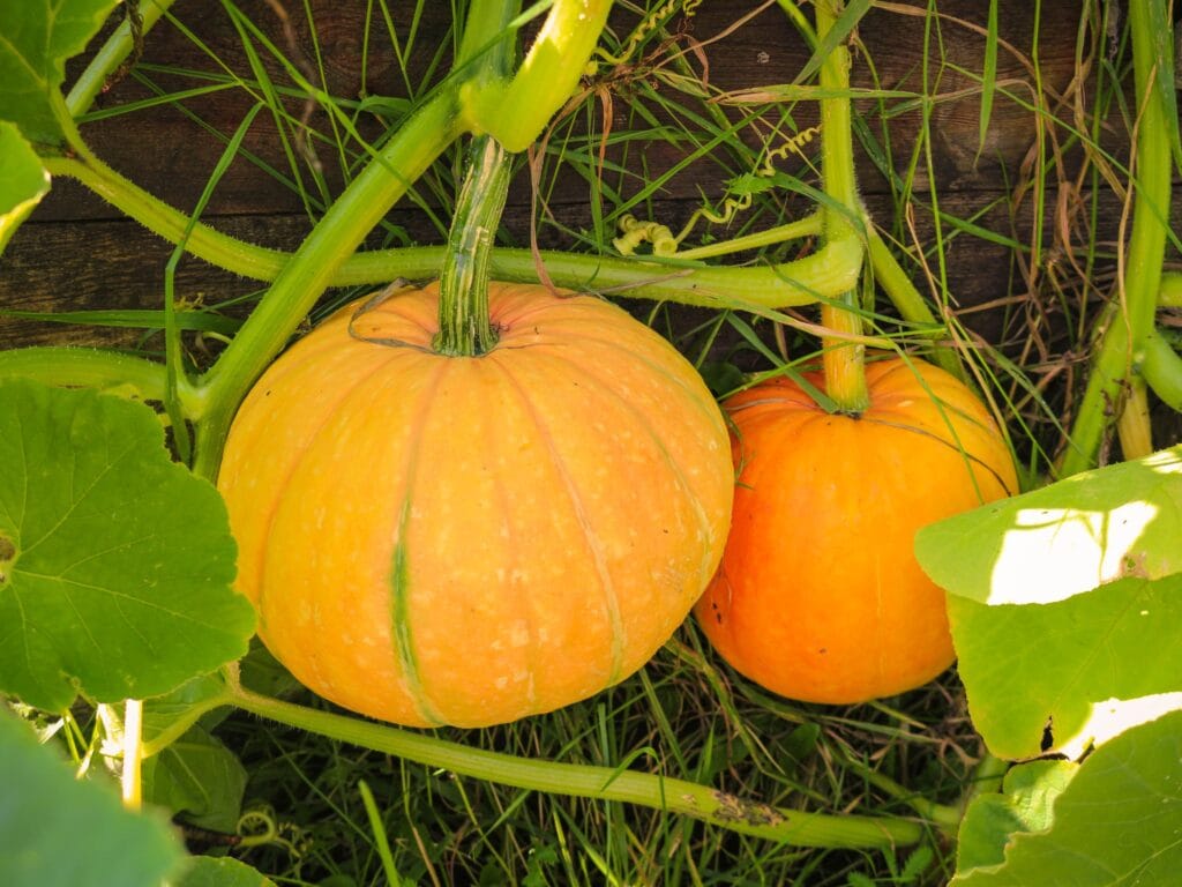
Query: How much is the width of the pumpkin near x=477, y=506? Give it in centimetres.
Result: Approx. 24 centimetres.
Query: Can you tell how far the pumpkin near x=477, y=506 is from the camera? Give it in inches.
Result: Approx. 32 inches.
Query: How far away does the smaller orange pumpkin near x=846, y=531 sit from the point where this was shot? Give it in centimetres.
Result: Approx. 95 centimetres.
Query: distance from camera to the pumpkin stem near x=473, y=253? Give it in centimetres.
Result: Approx. 87 centimetres.
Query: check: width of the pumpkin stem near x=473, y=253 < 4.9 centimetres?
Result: Yes.
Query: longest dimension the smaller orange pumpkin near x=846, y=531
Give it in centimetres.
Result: Approx. 20 centimetres.
